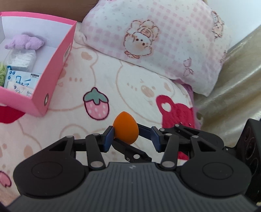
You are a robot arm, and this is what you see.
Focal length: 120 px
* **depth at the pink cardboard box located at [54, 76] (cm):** 21.3
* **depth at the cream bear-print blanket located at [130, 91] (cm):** 34.5
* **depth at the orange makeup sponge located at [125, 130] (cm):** 15.0
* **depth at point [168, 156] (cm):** 6.8
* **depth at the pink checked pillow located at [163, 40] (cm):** 36.5
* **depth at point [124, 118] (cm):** 15.4
